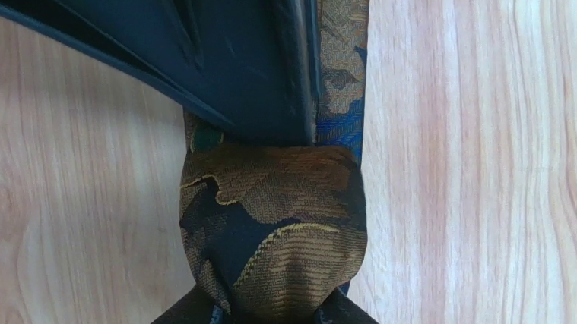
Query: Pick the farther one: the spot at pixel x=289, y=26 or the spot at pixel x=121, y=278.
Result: The spot at pixel x=121, y=278.
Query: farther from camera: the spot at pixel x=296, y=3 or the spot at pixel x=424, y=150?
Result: The spot at pixel x=424, y=150.
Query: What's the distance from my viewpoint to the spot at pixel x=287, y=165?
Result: Roughly 10.7 cm.
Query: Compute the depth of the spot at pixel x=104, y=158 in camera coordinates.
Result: Roughly 15.5 cm.
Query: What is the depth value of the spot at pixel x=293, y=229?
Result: Roughly 9.7 cm.
